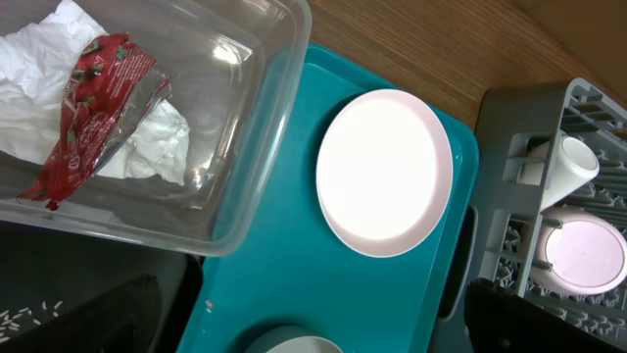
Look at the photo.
How far off are the gripper fingertips from the white napkin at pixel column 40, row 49 (m)? Format: JSON
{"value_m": 0.254}
Which way is the red snack wrapper, left or right of the gripper jaws? Format: JSON
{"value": "left"}
How far must the jaws travel forward to reach the level of the red snack wrapper (m)? Format: JSON
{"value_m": 0.146}
